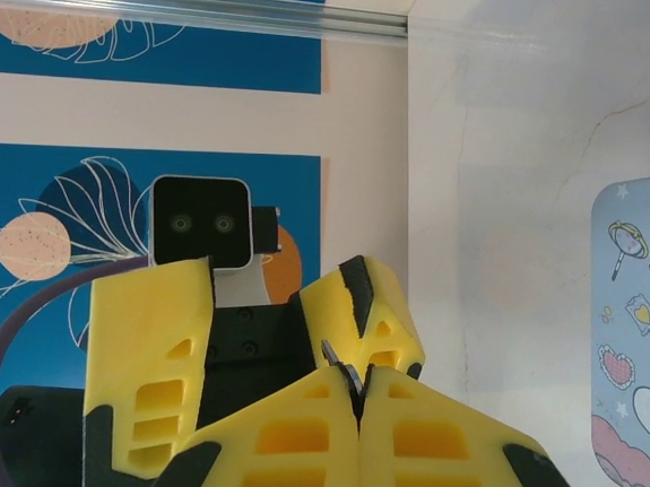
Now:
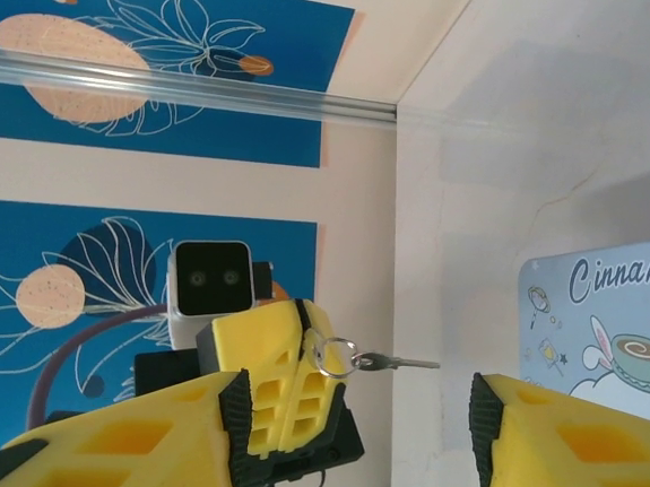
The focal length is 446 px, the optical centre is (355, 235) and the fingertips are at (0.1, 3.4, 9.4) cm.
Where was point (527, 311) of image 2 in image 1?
[606, 255]
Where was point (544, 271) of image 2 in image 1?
[638, 200]
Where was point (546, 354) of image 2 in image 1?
[639, 316]
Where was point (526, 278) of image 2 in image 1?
[606, 210]
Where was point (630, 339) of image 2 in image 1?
out of view
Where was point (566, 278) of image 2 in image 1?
out of view
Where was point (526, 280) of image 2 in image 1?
[605, 213]
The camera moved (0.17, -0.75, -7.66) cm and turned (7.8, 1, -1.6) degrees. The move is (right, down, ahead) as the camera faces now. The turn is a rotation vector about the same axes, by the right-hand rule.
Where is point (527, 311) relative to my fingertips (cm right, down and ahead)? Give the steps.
In image 1: (606, 255)
Lens distortion: small
With the camera's turn undone = (606, 255) rotated by (-7.8, -1, 1.6) degrees = (598, 323)
Shift in x = 598 - 527 = 71 px
Pixels from centre = 598 - 355 = 243 px
Depth = (focal length * move right - pixels from centre * move ahead) / shift = (446 * 0.17 - 243 * (-7.66)) / 71 = (75.82 - (-1861.38)) / 71 = 1937.2 / 71 = 27.3 cm
Right of the camera = (x - centre x) * depth / focal length = (527 - 355) * 27.3 / 446 = 10.5 cm
Down from the camera = (y - centre y) * depth / focal length = (311 - 235) * 27.3 / 446 = 4.7 cm
Offset = (right, down, depth) - fingertips = (10.5, 4.7, 27.3) - (0.1, 3.4, 9.4) = (10.4, 1.3, 17.9) cm
Between the fingers? no
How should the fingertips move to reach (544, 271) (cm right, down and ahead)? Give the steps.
In image 1: (638, 200)
Lens distortion: small
With the camera's turn undone = (638, 200) rotated by (-7.8, -1, 1.6) degrees = (627, 269)
Shift in x = 627 - 544 = 83 px
Pixels from centre = 627 - 355 = 272 px
Depth = (focal length * move right - pixels from centre * move ahead) / shift = (446 * 0.17 - 272 * (-7.66)) / 83 = (75.82 - (-2083.52)) / 83 = 2159.34 / 83 = 26.0 cm
Right of the camera = (x - centre x) * depth / focal length = (544 - 355) * 26.0 / 446 = 11.0 cm
Down from the camera = (y - centre y) * depth / focal length = (271 - 235) * 26.0 / 446 = 2.1 cm
Offset = (right, down, depth) - fingertips = (11.0, 2.1, 26.0) - (0.1, 3.4, 9.4) = (10.9, -1.3, 16.6) cm
Between the fingers? no
